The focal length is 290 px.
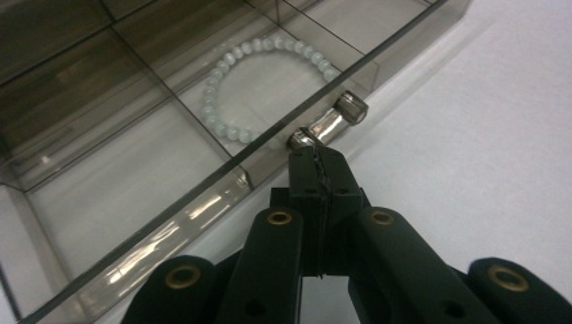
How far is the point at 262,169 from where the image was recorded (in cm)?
11.1

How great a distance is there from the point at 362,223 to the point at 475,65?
0.402ft

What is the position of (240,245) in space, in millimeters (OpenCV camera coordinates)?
(-17, 31, 111)

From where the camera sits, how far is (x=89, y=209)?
121 mm

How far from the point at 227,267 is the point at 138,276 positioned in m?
0.064

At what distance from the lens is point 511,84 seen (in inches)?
5.34

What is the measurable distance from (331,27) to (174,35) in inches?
3.45

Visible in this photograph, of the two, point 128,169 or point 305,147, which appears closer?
point 305,147

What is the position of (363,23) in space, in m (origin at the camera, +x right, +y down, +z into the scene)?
(0.043, -0.077, 0.161)

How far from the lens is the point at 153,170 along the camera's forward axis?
0.419ft

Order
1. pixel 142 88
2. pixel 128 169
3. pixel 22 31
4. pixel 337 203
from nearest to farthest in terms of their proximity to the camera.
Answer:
1. pixel 337 203
2. pixel 22 31
3. pixel 128 169
4. pixel 142 88

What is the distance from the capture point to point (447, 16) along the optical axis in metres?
0.144

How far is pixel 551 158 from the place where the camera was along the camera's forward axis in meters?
0.118

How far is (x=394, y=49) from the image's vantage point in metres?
0.121

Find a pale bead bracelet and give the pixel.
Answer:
(270,88)

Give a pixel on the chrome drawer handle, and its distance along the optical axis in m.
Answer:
(331, 122), 0.115 m

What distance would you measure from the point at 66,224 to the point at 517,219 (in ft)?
0.577

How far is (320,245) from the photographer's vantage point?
0.075 m

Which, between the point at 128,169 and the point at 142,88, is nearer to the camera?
the point at 128,169
